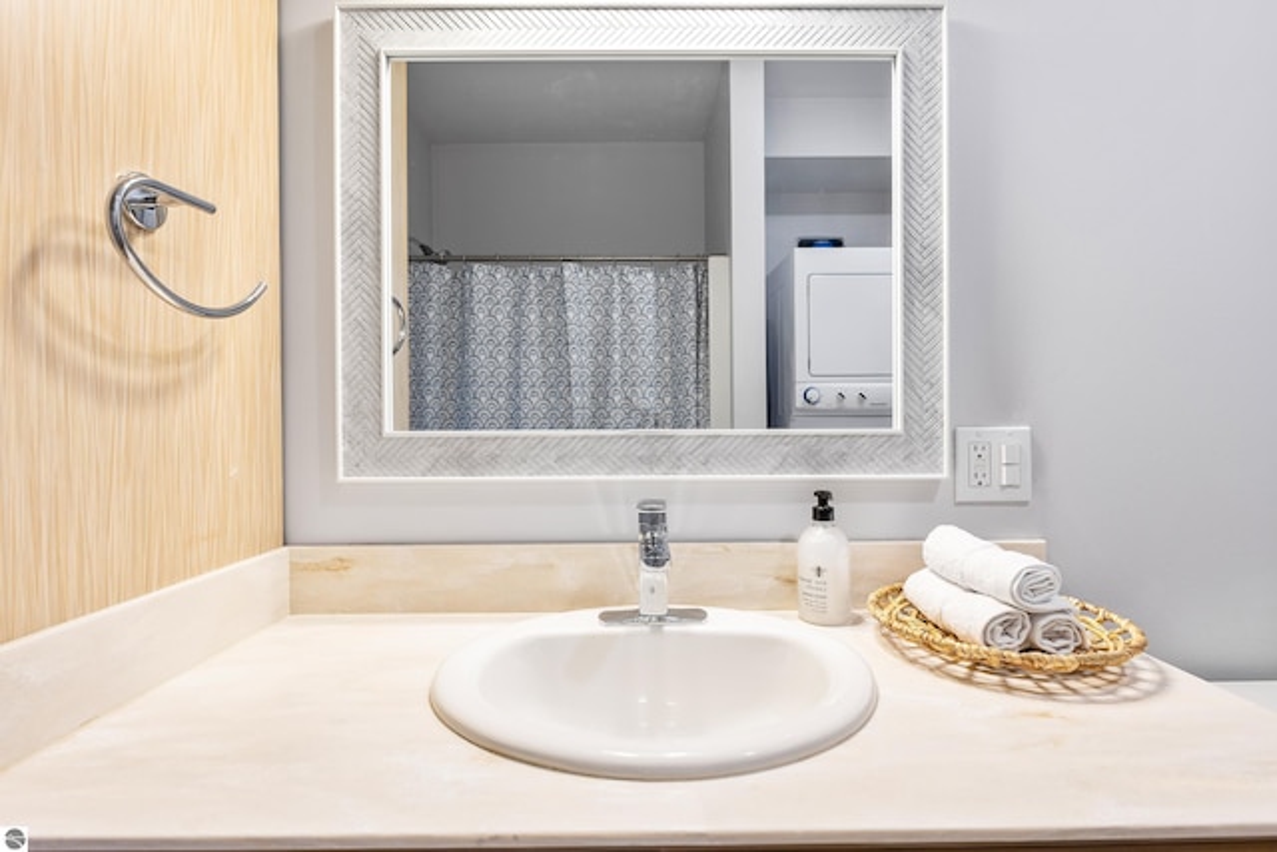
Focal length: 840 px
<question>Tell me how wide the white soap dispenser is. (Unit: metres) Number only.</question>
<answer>0.067</answer>
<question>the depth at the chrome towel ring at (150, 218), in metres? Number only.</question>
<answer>0.897</answer>
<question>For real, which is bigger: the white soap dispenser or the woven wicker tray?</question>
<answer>woven wicker tray</answer>
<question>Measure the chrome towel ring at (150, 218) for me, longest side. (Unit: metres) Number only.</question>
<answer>0.181</answer>
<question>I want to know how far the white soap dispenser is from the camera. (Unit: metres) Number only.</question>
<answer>1.083</answer>
